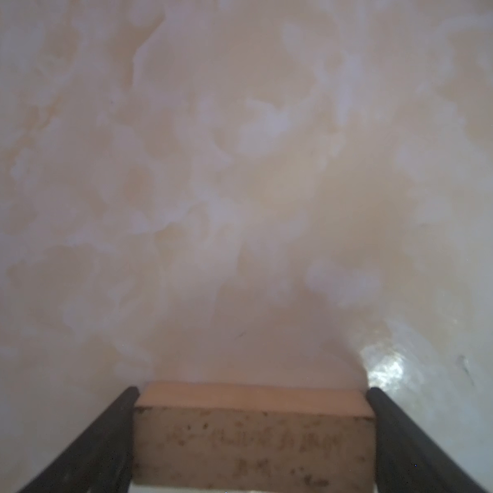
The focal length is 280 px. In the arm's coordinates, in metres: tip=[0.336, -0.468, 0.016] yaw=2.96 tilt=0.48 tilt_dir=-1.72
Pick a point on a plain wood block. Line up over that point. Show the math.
Plain wood block: pixel (252, 435)
Spot straight below the gripper: (252, 400)
Error right in the picture ~ 0.000 m
Error up in the picture ~ -0.005 m
Picture right, in the arm's axes = (cos(yaw), sin(yaw)) = (cos(2.96), sin(2.96)) = (-0.984, 0.181)
Picture up, in the arm's axes = (-sin(yaw), cos(yaw)) = (-0.181, -0.984)
Move = error right * picture right + error up * picture up = 0.000 * (-0.984, 0.181) + (-0.005) * (-0.181, -0.984) = (0.001, 0.005) m
New position = tip + move = (0.336, -0.468) + (0.001, 0.005) = (0.337, -0.463) m
Distance to move = sqrt(0.001**2 + 0.005**2) = 0.005 m
Lined up before moving (within 0.02 m)? 0.005 < 0.02, so yes
